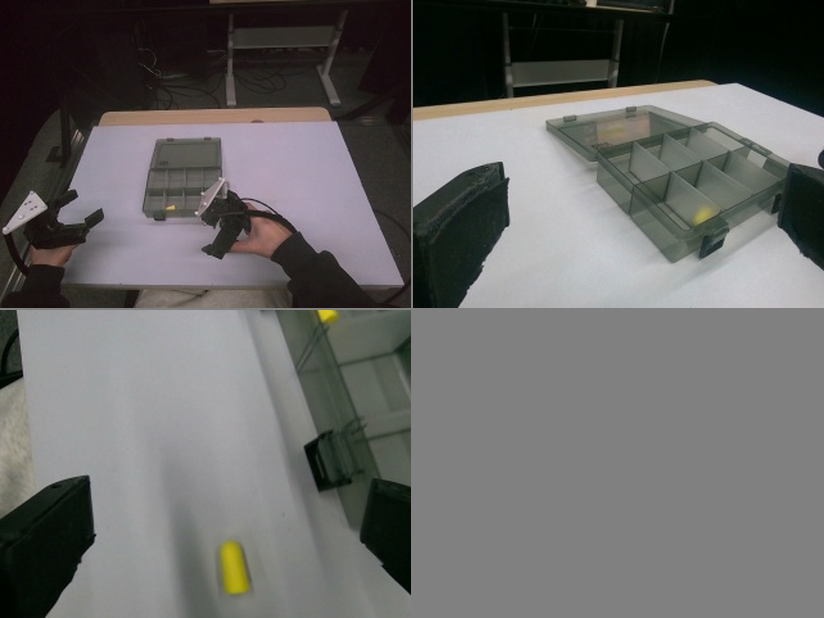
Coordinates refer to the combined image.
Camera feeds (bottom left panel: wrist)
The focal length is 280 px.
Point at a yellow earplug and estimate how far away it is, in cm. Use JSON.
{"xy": [234, 567], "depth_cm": 13.8}
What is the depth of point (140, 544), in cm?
15.1
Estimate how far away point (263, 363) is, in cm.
17.0
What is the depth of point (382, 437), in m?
0.159
